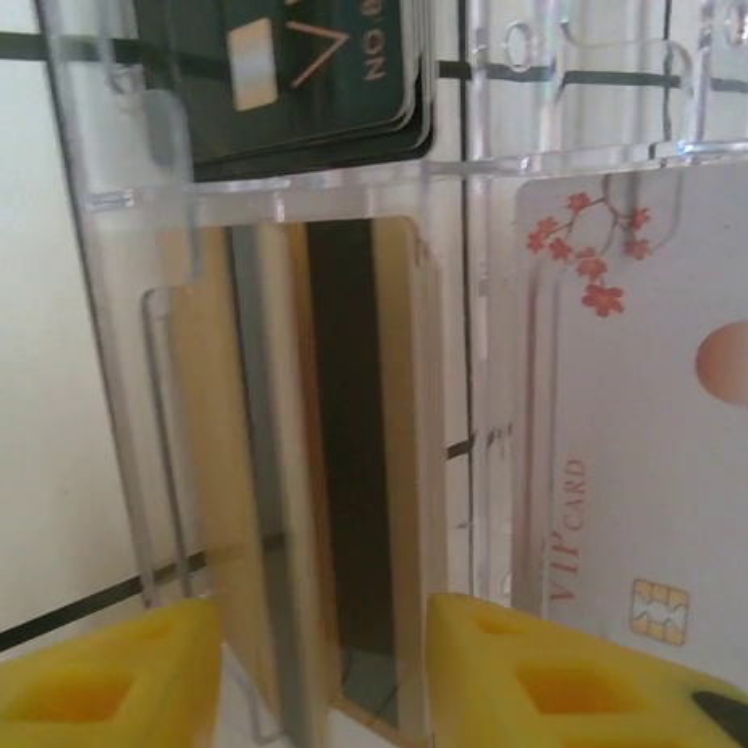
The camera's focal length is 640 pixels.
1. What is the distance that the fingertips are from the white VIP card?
Something like 2.5 in.
